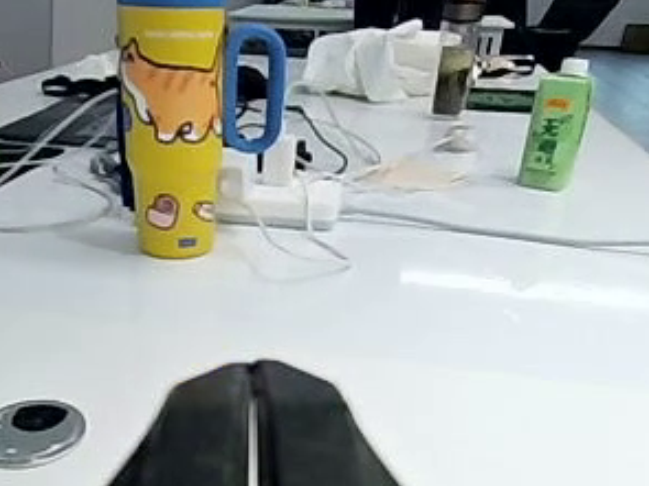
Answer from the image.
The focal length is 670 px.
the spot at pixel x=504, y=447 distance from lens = 36.3 centimeters.
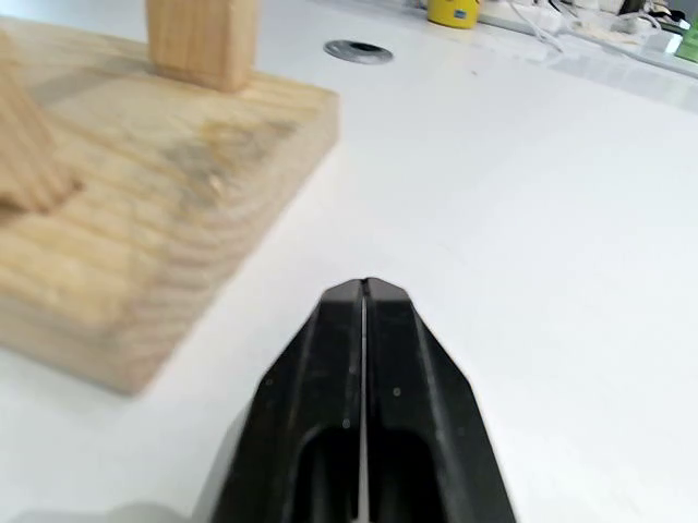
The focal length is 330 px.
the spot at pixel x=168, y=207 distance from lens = 9.7 centimeters.
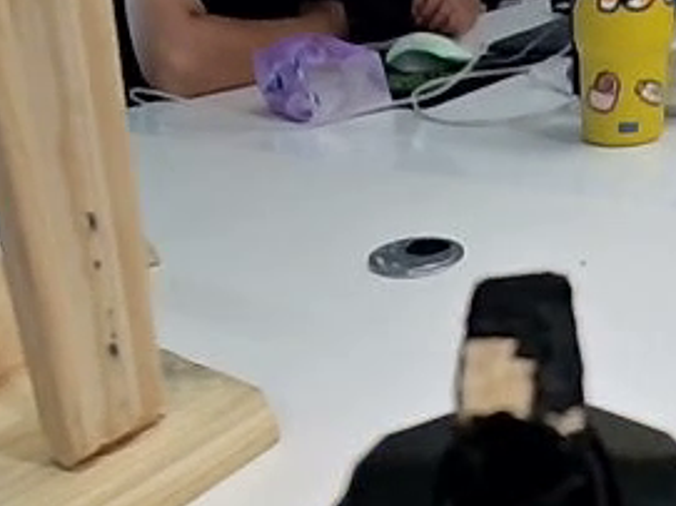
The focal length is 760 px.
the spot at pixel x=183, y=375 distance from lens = 30.9 centimeters.
